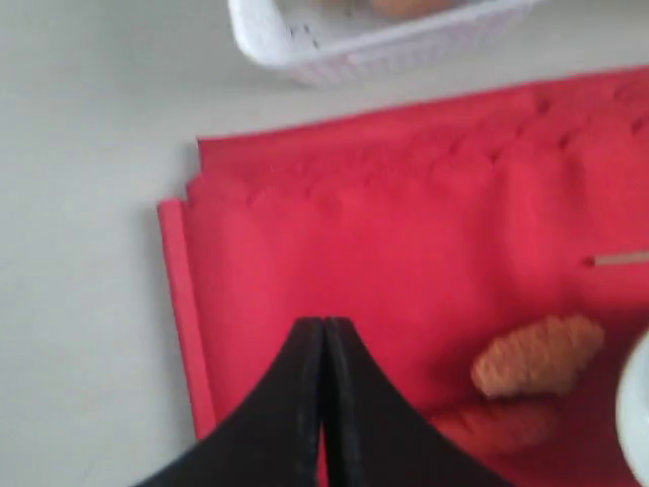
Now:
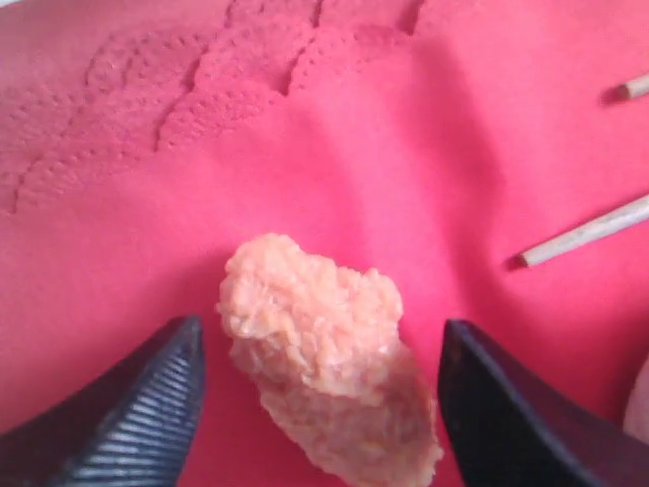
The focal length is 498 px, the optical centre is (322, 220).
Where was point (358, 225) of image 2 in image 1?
[513, 230]
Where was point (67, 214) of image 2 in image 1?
[387, 194]
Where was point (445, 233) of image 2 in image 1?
[557, 246]
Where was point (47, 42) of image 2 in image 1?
[400, 123]
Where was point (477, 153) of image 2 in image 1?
[584, 211]
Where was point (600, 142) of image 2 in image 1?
out of view
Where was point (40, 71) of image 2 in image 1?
[394, 134]
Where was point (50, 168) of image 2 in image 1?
[386, 174]
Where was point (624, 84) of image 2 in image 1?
out of view
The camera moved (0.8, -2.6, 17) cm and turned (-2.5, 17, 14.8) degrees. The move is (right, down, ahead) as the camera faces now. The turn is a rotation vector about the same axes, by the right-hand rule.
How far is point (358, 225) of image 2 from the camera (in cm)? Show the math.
In image 1: (513, 230)
Lens distortion: small
With the camera's turn undone = (513, 230) rotated by (2.5, -17, -14.8) degrees = (352, 181)
Disparity in y = 181 − 225 = -44 px
Pixels from centre = 181 − 220 = -39 px
Depth = (focal length × move down − pixels from centre × move ahead) / disparity = (498 × (-2.6) − (-39) × 17) / (-44) = (-1294.8 − (-663)) / (-44) = -631.8 / (-44) = 14.4 cm
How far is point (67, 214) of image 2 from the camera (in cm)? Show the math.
In image 1: (387, 194)
Lens distortion: small
With the camera's turn undone = (387, 194) rotated by (2.5, -17, -14.8) degrees = (228, 175)
Disparity in x = 228 − 67 = 161 px
Pixels from centre = 228 − 322 = -94 px
Depth = (focal length × move right − pixels from centre × move ahead) / disparity = (498 × 0.8 − (-94) × 17) / 161 = (398.4 − (-1598)) / 161 = 1996.4 / 161 = 12.4 cm
